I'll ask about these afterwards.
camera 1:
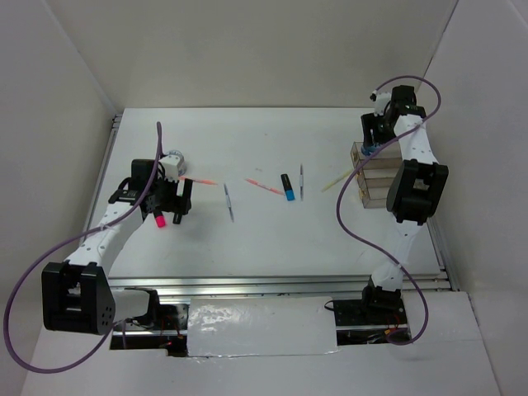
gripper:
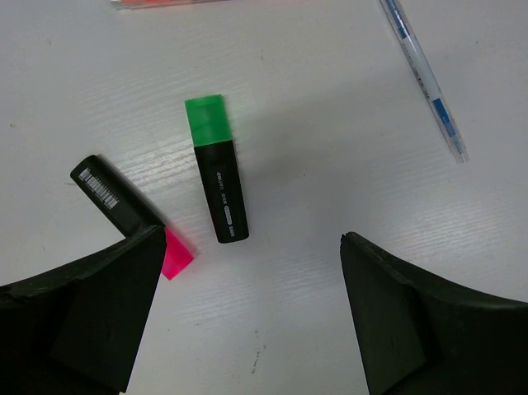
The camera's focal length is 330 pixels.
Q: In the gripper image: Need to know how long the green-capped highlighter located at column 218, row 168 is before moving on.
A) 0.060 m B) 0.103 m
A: B
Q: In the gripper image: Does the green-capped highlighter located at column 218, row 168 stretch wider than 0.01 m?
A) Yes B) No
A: A
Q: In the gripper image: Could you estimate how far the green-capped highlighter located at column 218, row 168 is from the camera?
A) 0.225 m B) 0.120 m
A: A
